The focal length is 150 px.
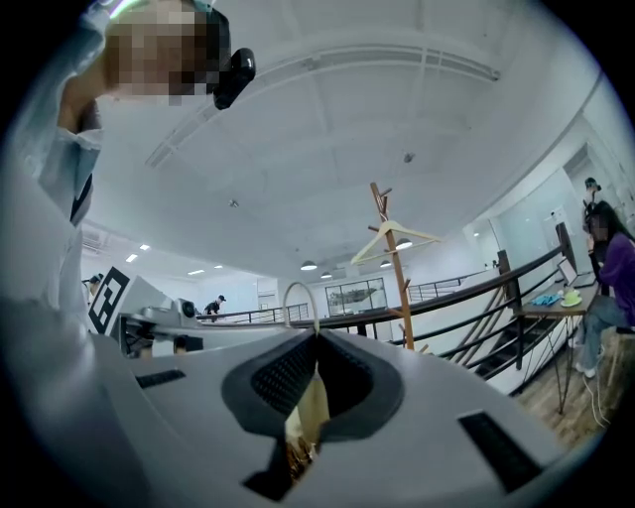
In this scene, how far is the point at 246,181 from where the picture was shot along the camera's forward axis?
2548 millimetres

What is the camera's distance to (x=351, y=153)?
7.760 ft

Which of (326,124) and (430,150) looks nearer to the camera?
(326,124)

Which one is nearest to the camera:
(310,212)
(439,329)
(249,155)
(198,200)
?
(439,329)

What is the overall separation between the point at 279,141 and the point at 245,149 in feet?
1.858

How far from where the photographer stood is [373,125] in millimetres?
1857

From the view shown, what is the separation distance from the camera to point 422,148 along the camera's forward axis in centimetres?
219.6

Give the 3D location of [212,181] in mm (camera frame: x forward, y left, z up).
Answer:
(2317, 2005, 1390)

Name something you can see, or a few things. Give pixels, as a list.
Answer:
- seated person [613, 268]
- wooden hanger [390, 226]

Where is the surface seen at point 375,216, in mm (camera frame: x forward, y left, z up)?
(4213, -1681, 1119)

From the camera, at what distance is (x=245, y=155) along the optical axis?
6.781ft

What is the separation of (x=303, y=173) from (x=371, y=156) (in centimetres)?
134.8

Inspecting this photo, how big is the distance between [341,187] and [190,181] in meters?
3.105

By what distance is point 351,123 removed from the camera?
6.015ft

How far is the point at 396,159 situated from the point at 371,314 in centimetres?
302.9

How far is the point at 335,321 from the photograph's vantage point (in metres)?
0.931

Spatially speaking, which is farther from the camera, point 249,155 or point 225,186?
point 225,186

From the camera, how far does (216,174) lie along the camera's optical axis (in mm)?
2211
